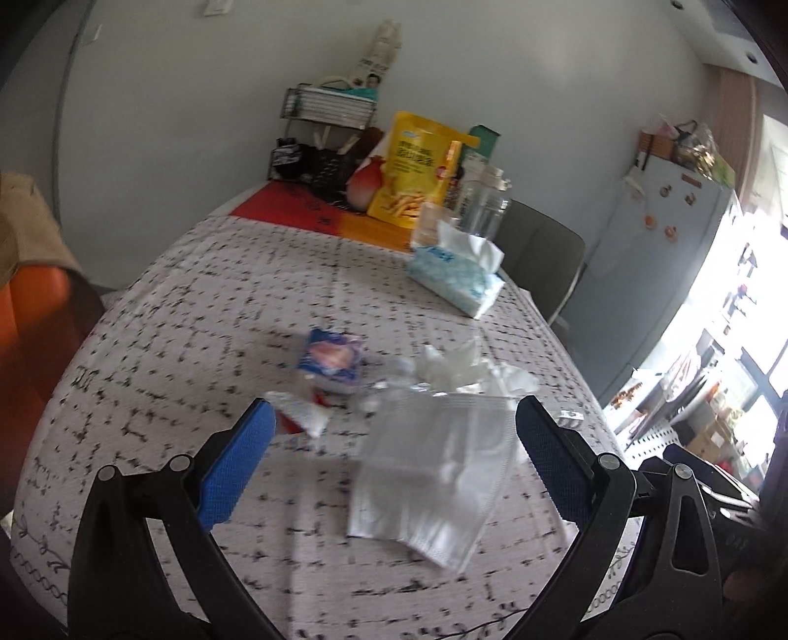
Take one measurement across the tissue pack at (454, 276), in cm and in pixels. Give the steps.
True size: about 7.7 cm
Edges: (441, 297), (466, 257)
Apparent size = sqrt((466 - 441)^2 + (297 - 257)^2) = 47 px
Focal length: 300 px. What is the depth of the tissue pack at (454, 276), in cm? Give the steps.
Distance = focal length * true size / apparent size = 300 * 7.7 / 47 = 49.1 cm
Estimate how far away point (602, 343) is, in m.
1.109
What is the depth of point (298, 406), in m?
0.218
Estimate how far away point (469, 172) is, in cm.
91.1
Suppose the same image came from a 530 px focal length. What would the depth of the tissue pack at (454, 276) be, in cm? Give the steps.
Distance = focal length * true size / apparent size = 530 * 7.7 / 47 = 86.8 cm
